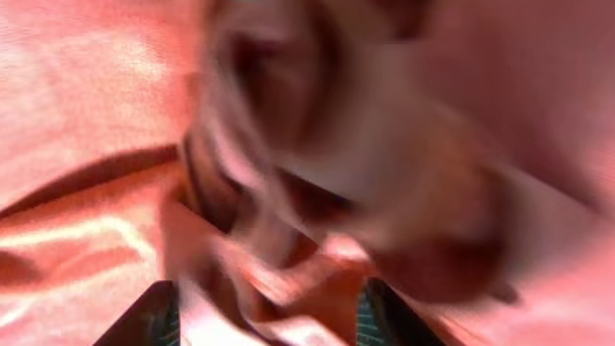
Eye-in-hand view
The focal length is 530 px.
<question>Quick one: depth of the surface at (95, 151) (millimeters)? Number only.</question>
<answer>121</answer>
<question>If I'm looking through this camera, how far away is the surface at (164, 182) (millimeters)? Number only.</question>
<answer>126</answer>
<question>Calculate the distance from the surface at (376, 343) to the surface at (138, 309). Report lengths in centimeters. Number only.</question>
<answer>3.6</answer>
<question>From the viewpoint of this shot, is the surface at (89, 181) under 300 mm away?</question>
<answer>Yes.</answer>
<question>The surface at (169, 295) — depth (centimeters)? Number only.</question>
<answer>8.9</answer>
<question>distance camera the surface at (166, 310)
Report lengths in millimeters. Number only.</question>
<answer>86</answer>
